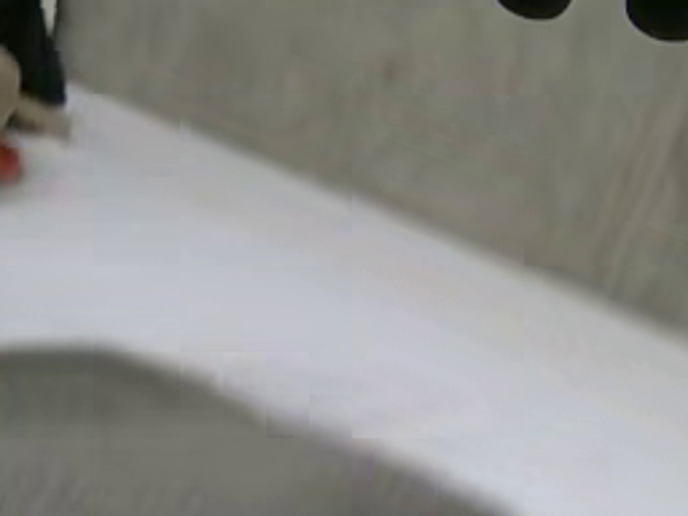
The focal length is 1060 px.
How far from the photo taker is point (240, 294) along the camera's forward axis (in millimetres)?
538

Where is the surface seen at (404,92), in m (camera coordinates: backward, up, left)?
(-0.791, 0.118, -0.044)

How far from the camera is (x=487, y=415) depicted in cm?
46.2

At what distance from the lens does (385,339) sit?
1.718 feet

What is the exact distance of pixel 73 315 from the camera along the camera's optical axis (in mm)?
458

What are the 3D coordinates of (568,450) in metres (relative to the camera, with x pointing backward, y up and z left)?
(-0.447, -0.082, -0.096)

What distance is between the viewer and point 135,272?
0.531 metres

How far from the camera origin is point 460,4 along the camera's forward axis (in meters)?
0.758

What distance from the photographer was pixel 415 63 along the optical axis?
782 millimetres

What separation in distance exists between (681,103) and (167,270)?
1.113ft

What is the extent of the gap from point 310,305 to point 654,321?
265 millimetres

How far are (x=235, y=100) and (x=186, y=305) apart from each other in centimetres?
41.4

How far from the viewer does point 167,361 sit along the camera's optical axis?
43.3cm

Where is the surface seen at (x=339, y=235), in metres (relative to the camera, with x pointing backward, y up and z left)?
(-0.711, 0.014, 0.003)

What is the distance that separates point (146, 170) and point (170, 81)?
208mm

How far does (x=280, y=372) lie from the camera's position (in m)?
0.453
